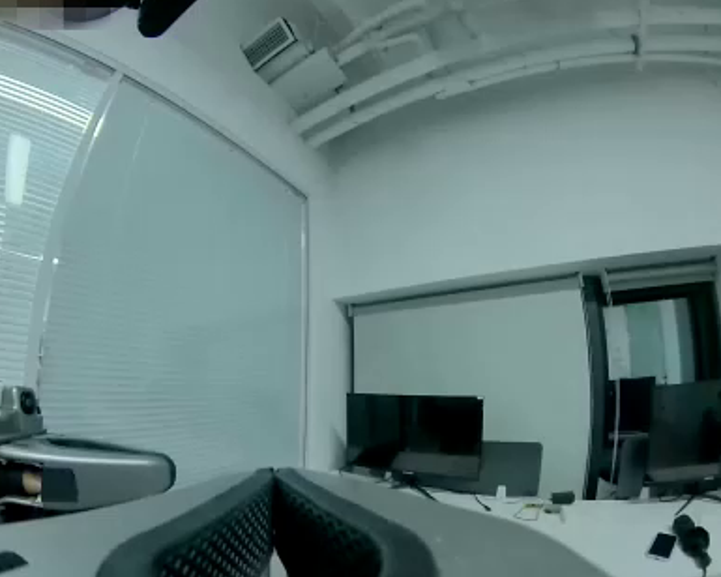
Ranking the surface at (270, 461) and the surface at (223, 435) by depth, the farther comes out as the surface at (270, 461).
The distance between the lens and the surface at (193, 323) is 0.9 metres.
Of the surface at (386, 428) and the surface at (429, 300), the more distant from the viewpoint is the surface at (429, 300).
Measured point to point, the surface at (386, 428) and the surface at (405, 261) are 0.9 metres apart.
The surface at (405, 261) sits 1.7 metres from the camera.
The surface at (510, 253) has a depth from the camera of 1.5 metres.
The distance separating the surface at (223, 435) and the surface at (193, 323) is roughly 0.5 metres.
